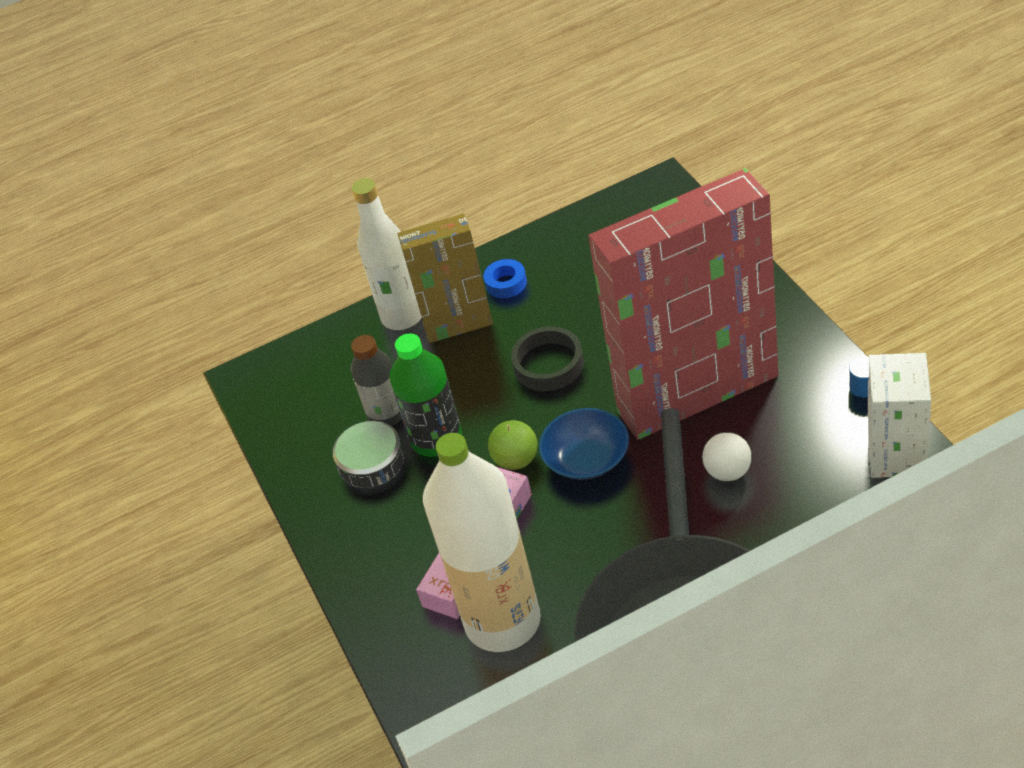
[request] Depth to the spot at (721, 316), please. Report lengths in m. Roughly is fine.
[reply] The spot at (721, 316) sits about 1.8 meters away.
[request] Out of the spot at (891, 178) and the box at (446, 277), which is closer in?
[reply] The box at (446, 277).
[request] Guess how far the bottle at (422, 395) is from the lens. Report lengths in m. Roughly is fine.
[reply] Roughly 1.9 meters.
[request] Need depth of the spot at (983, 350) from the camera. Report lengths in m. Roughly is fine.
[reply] About 2.7 meters from the camera.
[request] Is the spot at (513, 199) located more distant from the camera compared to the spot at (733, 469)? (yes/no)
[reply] Yes.
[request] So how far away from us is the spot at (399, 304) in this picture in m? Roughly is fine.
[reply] Somewhere near 2.1 meters.
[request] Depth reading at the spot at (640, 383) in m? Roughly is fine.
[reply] I'd say 1.8 meters.
